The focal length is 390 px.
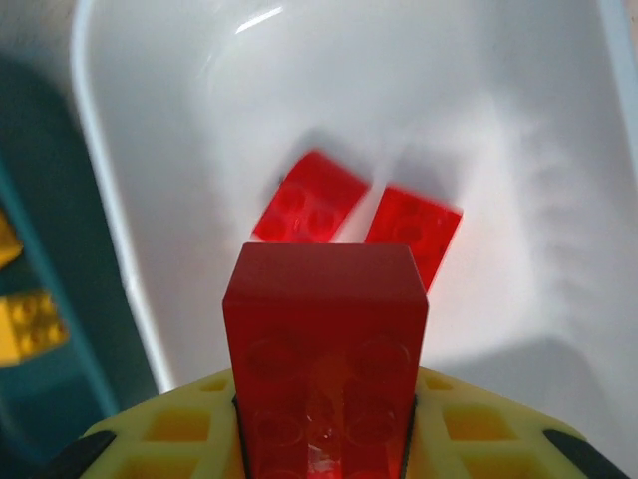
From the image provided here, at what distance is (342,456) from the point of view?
0.071 meters

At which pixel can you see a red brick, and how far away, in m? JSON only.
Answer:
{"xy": [324, 319], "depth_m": 0.060}

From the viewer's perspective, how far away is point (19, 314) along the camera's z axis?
0.195 meters

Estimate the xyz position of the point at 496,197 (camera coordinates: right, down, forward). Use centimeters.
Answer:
(7.7, -2.0, 16.9)

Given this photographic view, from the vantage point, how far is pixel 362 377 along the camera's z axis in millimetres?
64

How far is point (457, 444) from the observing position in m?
0.058

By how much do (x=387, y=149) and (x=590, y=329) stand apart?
0.362 feet

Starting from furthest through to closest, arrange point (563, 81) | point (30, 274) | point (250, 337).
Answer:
point (30, 274) → point (563, 81) → point (250, 337)

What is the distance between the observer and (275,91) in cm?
18.5

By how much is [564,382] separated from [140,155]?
0.658 feet

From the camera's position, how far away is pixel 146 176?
0.508ft

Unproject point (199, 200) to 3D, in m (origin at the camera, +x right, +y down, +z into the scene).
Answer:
(-0.062, -0.022, 0.201)

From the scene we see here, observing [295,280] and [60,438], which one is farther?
[60,438]

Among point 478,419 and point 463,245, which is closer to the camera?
point 478,419

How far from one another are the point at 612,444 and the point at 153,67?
22.2cm

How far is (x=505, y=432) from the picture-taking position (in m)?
0.061

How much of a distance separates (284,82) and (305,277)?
0.145 metres

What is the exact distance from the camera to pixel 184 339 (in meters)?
0.153
